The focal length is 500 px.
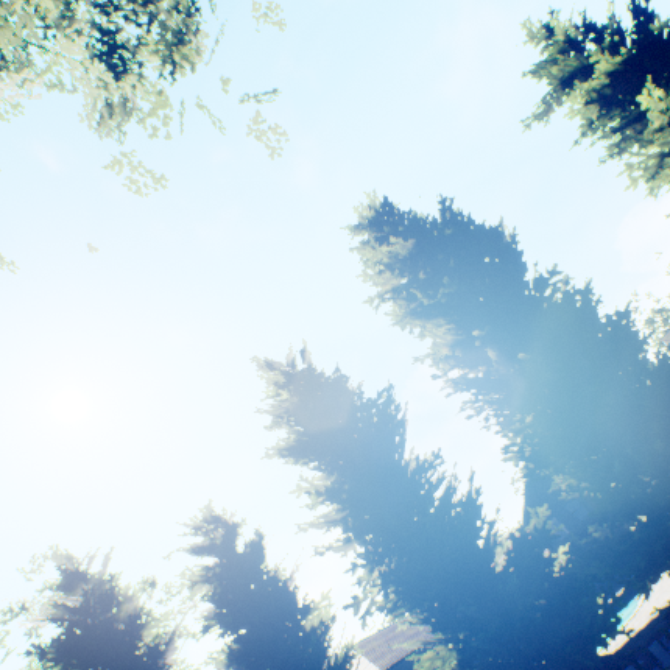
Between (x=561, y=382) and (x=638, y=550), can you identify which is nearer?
(x=638, y=550)

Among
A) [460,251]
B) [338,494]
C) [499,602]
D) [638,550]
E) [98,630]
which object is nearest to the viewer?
[638,550]

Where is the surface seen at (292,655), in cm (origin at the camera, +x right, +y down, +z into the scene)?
(-105, 802, 1173)

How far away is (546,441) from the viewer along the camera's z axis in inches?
346

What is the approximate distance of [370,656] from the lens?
4220 cm

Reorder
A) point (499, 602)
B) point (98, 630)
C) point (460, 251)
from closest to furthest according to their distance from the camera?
point (499, 602) < point (460, 251) < point (98, 630)

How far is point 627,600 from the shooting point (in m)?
25.9

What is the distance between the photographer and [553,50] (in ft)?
42.8

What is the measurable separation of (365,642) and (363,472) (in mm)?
44821

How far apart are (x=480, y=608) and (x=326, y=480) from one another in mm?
5028

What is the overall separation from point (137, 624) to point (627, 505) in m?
16.4

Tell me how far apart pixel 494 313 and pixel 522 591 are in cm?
564

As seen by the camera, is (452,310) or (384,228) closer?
(452,310)

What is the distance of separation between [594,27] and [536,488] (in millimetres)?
30676

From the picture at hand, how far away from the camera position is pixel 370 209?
1309cm

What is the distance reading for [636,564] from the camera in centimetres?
784

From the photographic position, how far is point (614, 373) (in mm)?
8930

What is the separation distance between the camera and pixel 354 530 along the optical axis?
38.2ft

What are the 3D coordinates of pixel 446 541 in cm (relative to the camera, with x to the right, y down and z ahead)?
(269, 498, 1122)

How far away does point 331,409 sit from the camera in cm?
1366

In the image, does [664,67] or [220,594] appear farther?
[220,594]

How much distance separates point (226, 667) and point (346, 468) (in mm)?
6056

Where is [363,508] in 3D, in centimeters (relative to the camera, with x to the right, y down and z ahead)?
(71, 413, 1130)
